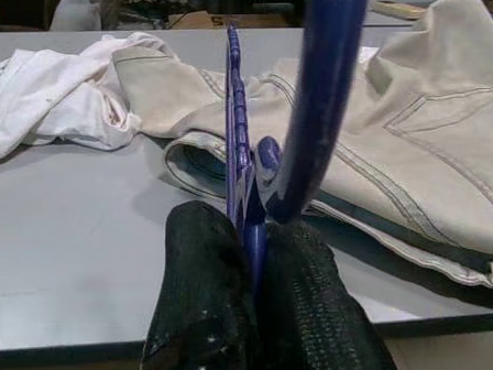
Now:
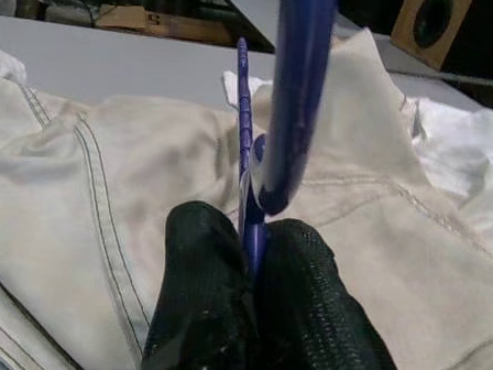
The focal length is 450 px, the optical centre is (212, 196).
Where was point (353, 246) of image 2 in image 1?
[486, 130]
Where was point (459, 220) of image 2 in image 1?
out of view
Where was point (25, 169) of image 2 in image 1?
[253, 105]
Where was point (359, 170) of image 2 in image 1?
[475, 85]
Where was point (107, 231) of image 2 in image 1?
hidden
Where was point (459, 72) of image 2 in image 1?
out of view
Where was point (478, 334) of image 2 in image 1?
out of view
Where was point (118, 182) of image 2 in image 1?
hidden
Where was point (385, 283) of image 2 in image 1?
out of view
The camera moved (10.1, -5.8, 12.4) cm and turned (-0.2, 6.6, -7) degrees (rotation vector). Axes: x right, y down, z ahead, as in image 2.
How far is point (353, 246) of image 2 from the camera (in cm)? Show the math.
In image 1: (486, 130)
Lens distortion: small
With the camera's turn undone = (486, 130) rotated by (0.2, -6.6, 7) degrees = (425, 161)
Parallax in y = 161 - 246 = -85 px
Pixels from centre = 161 - 196 = -35 px
Depth = (focal length * move down - pixels from centre * move ahead) / parallax = (450 * (-5.8) - (-35) * 12.4) / (-85) = (-2610 - (-434)) / (-85) = -2176 / (-85) = 25.6 cm
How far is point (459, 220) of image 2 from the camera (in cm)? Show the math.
In image 1: out of view, so can't triangulate
Estimated depth: about 27.8 cm
